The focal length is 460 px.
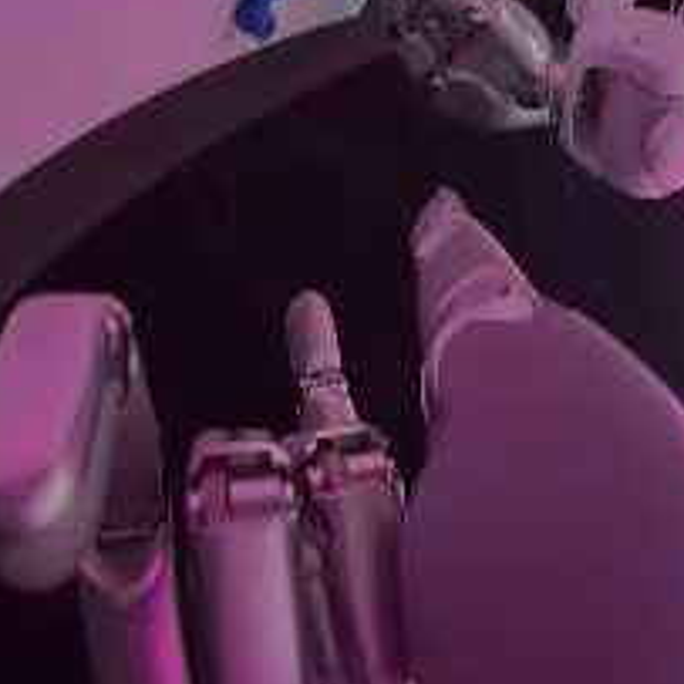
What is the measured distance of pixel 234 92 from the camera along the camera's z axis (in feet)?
1.199

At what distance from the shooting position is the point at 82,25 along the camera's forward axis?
0.172 m

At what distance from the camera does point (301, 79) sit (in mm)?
444

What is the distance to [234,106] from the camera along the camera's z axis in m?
0.379

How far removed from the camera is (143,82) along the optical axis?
240 millimetres

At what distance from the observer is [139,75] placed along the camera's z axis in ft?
0.765

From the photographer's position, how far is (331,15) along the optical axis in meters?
0.360

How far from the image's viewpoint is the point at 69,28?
16.7cm
